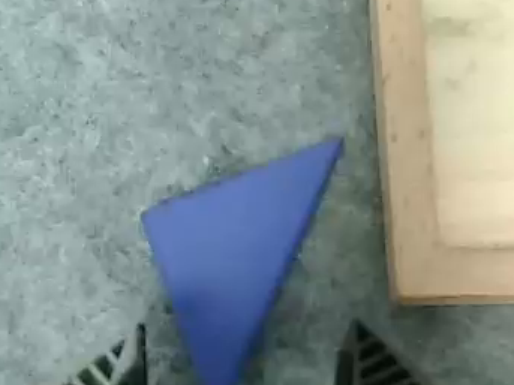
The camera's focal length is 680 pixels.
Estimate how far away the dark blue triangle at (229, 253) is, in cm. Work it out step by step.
Physical size ≈ 2.9 cm
Endpoints: (142, 214), (286, 278)
Size in pixels = √((286 − 142)² + (278 − 214)²) = 158 px
Distance = focal length × physical size ÷ size in pixels = 680 × 2.9 ÷ 158 = 12.5 cm
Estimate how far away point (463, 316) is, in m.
0.132
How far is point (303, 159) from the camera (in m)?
0.127
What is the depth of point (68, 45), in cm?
13.8
